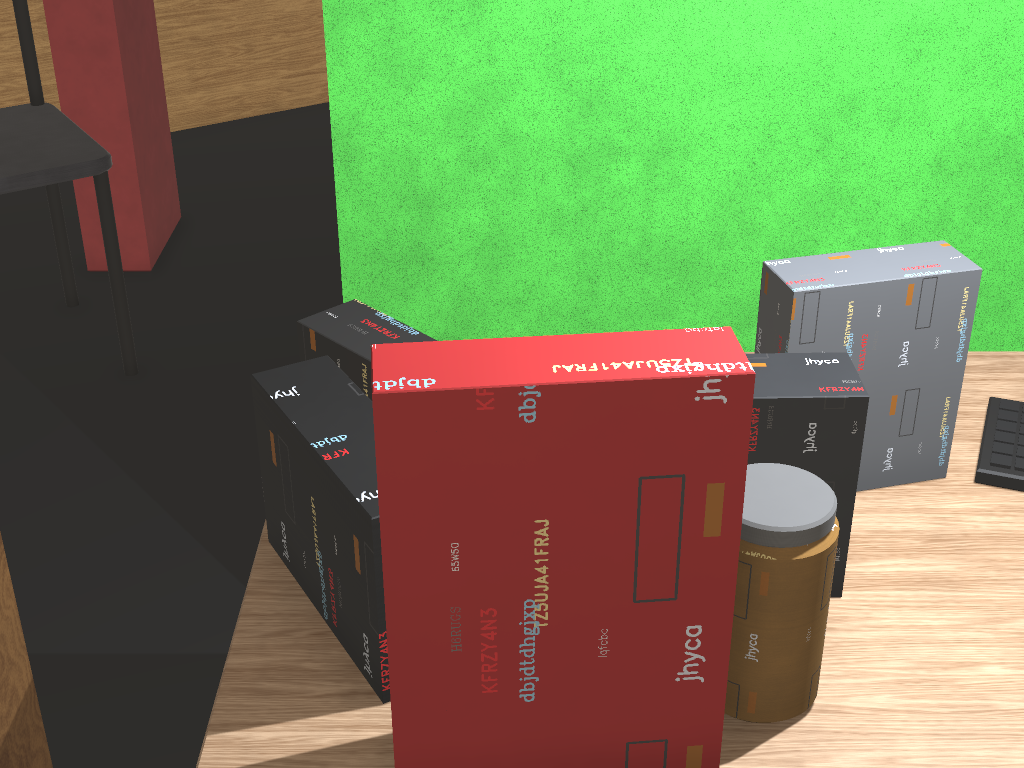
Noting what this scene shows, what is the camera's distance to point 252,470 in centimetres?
250.4

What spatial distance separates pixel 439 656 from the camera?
0.79 metres

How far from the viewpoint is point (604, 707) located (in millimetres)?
824

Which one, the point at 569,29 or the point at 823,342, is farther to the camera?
the point at 569,29

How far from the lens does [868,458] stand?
111.2cm

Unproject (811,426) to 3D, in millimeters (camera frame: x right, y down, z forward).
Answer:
(201, 29, 935)

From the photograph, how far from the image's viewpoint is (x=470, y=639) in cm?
78.9

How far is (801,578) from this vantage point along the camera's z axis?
0.83m

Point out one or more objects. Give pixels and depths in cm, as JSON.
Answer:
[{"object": "box", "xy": [561, 545], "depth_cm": 76.3}]

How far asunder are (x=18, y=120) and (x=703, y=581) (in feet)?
7.77

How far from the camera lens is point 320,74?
4.32 meters

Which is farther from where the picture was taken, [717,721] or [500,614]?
[717,721]

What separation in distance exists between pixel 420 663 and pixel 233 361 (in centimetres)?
214.7

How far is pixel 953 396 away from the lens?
1.10 metres

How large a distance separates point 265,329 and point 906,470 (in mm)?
2057

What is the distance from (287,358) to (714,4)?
159.1 cm

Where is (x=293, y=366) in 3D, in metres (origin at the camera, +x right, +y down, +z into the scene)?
(-0.158, -0.013, 1.007)

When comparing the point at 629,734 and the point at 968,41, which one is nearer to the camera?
the point at 629,734
